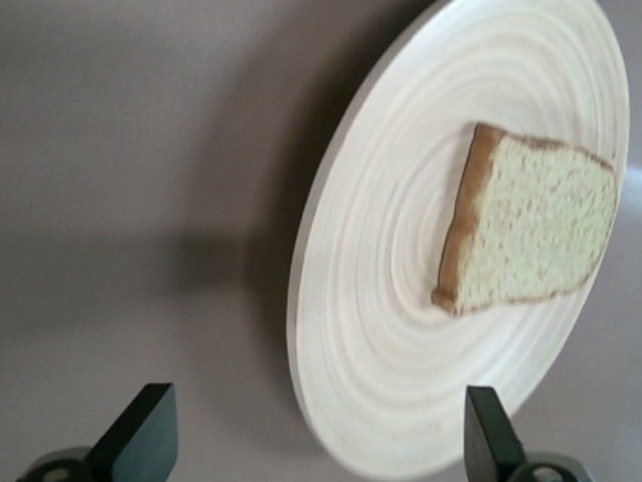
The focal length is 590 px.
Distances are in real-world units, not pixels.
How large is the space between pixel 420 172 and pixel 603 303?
1.255ft

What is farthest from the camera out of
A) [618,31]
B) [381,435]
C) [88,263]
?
[618,31]

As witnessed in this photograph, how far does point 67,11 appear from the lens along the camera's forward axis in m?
0.198

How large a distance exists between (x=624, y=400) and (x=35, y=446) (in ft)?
2.381

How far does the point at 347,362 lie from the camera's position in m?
0.312

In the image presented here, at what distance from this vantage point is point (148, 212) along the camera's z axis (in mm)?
241

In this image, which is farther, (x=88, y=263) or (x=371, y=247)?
(x=371, y=247)

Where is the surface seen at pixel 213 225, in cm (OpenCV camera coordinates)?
(-4.7, -0.7, 26.3)

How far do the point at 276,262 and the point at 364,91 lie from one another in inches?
3.95

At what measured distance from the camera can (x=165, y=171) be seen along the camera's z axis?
240 mm

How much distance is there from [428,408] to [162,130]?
0.247 meters

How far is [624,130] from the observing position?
15.77 inches

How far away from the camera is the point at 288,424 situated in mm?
340

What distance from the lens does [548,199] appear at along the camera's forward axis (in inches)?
14.67

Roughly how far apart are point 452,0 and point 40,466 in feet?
0.739

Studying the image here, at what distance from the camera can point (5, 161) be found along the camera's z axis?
7.93 inches

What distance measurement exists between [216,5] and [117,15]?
40 mm

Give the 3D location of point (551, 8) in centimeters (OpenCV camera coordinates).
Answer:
(12.7, -12.8, 30.9)

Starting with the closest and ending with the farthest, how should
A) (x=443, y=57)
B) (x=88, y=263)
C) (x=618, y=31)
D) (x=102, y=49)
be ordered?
(x=102, y=49) → (x=88, y=263) → (x=443, y=57) → (x=618, y=31)

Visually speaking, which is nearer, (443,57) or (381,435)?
(443,57)

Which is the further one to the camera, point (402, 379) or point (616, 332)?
point (616, 332)

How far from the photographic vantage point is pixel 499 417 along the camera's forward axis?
135 millimetres

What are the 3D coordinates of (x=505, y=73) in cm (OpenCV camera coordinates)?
(10.7, -9.7, 33.0)
